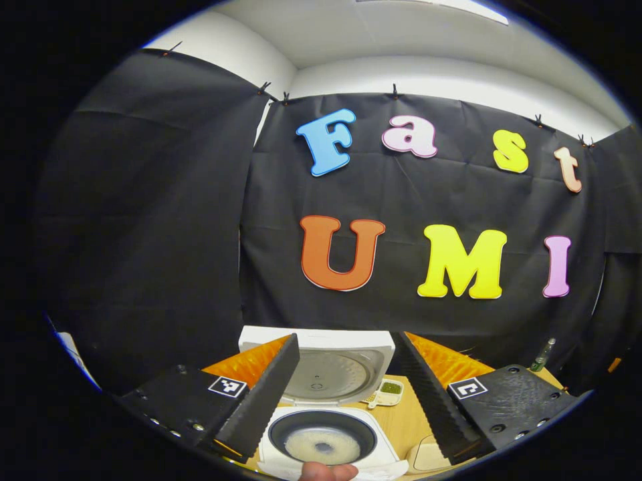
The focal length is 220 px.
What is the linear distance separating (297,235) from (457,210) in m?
0.61

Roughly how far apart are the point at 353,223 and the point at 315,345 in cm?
57.7

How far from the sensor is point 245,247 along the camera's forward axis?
2.757 feet

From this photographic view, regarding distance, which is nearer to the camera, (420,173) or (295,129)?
(420,173)

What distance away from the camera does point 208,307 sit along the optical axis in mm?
690

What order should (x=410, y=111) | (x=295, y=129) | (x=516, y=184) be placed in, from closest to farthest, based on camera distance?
(x=516, y=184)
(x=410, y=111)
(x=295, y=129)

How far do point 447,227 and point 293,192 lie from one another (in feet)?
2.00

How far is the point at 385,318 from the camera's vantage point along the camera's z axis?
0.71 meters

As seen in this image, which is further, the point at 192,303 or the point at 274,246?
the point at 274,246

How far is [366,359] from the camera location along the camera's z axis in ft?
0.87

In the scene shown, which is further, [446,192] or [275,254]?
[275,254]

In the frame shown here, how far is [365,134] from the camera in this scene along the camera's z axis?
29.59 inches

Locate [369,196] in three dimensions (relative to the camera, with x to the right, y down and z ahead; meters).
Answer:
(0.175, -0.187, 0.755)

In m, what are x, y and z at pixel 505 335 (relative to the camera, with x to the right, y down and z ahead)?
(0.682, 0.420, 0.502)

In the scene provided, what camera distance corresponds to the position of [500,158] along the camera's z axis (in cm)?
56.0

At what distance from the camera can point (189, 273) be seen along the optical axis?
636 millimetres

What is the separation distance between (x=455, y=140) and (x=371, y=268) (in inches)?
26.65

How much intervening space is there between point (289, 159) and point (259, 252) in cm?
45.7

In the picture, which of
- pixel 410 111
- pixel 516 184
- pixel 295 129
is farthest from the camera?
pixel 295 129

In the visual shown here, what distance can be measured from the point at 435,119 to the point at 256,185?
2.662 ft

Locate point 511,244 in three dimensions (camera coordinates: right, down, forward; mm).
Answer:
(694, 13, 552)

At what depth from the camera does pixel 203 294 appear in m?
0.68

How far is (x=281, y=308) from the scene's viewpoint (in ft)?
2.69
